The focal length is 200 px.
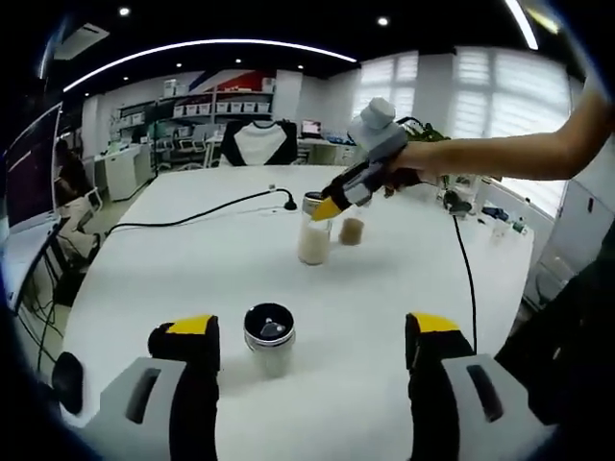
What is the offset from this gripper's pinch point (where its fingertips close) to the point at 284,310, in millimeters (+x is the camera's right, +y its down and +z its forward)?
(-24, 22, 43)

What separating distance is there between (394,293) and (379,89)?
389.3 centimetres

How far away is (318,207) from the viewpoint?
0.303m

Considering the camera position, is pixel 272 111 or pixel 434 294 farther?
pixel 272 111

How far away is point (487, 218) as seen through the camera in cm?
82.7

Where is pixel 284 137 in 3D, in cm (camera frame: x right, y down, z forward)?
(-17.6, -54.4, 111.3)

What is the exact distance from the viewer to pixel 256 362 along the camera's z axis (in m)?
0.192

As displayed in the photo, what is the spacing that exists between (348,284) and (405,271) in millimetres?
137

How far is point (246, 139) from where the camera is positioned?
1.091m

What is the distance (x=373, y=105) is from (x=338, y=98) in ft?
16.060

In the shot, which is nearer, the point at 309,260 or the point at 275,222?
the point at 309,260

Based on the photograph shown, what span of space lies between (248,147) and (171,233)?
86.9 cm

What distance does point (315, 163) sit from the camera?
12.081 ft

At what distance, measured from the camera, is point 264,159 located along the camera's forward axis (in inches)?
43.84

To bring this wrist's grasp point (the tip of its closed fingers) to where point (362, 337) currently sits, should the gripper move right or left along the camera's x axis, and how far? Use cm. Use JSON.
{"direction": "right", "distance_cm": 6.8}

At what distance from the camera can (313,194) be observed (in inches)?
13.87

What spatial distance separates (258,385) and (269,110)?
512.6 centimetres

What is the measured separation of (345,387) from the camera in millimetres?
176

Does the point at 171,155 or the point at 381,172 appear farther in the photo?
the point at 171,155

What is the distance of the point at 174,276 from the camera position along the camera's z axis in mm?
283

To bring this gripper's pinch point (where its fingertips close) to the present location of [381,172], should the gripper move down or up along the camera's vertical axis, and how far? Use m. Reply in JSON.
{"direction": "up", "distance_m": 0.126}

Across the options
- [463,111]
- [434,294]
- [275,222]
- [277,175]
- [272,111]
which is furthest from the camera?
[272,111]

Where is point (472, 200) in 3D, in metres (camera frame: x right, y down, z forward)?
(0.842, -0.154, 0.831)

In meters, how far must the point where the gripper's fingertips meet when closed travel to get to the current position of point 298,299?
0.180

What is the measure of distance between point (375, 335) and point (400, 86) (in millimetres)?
3591

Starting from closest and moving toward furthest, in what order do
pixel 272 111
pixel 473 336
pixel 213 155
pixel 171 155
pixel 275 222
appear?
1. pixel 473 336
2. pixel 275 222
3. pixel 213 155
4. pixel 171 155
5. pixel 272 111

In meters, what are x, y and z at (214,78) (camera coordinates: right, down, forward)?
(-2.436, -3.688, 3.468)
